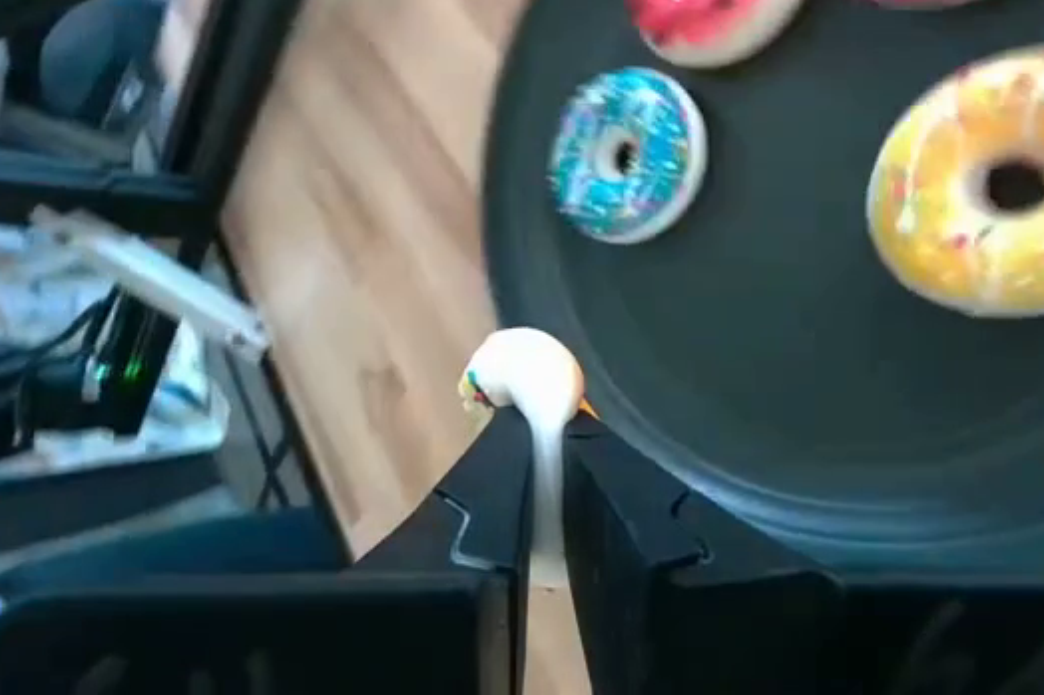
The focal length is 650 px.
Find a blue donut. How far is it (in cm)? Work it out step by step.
Location: (626, 164)
Edge pixels: (601, 240), (657, 72)
Apparent size = √((657 - 601)² + (240 - 72)²) = 177 px
Physical size ≈ 4.8 cm
Depth = focal length × physical size / apparent size = 650 × 4.8 / 177 = 17.6 cm
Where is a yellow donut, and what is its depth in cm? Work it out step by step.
Location: (1003, 170)
Edge pixels: (1000, 56), (1000, 315)
Apparent size = 315 - 56 = 259 px
Physical size ≈ 4.9 cm
Depth = focal length × physical size / apparent size = 650 × 4.9 / 259 = 12.3 cm
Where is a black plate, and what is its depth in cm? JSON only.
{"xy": [905, 429], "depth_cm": 14.8}
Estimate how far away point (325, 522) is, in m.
0.354
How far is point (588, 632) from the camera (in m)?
0.087
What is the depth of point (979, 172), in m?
0.126
